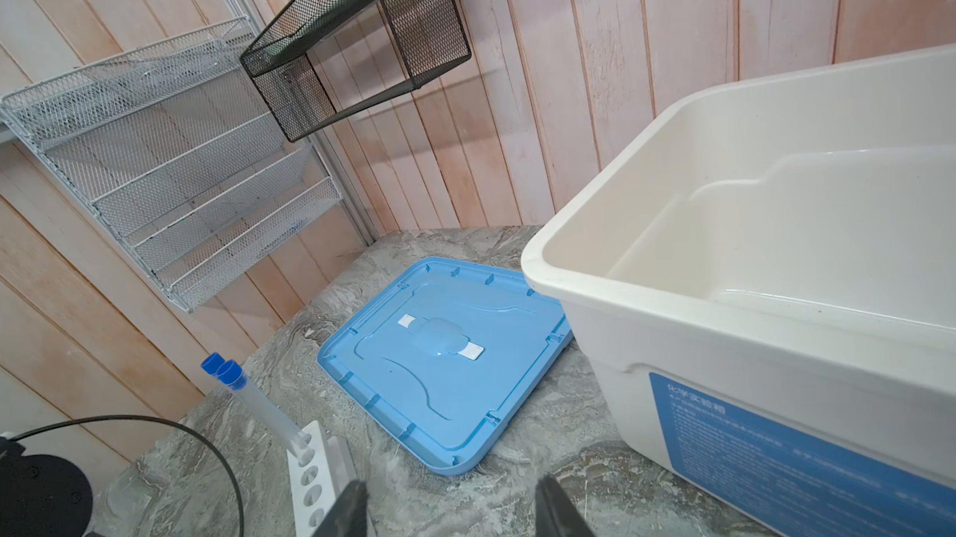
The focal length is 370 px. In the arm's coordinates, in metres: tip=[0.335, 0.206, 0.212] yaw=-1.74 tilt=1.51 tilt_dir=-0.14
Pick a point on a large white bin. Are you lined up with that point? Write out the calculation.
Large white bin: at (636, 304)
Going straight down, the gripper lands: below the picture
Offset right in the picture ~ 0.075 m
Offset up in the picture ~ 0.076 m
Picture right, in the arm's axes = (cos(yaw), sin(yaw)) = (cos(-1.74), sin(-1.74)) = (-0.168, -0.986)
Picture up, in the arm's axes = (-sin(yaw), cos(yaw)) = (0.986, -0.168)
Move = offset right * picture right + offset up * picture up = 0.075 * (-0.168, -0.986) + 0.076 * (0.986, -0.168) = (0.062, -0.087) m
Target = tip + move = (0.335, 0.206) + (0.062, -0.087) = (0.397, 0.119) m
Length of the move = sqrt(0.062**2 + (-0.087)**2) = 0.107 m
Lined up (within 0.02 m)? 0.107 >= 0.02, so no
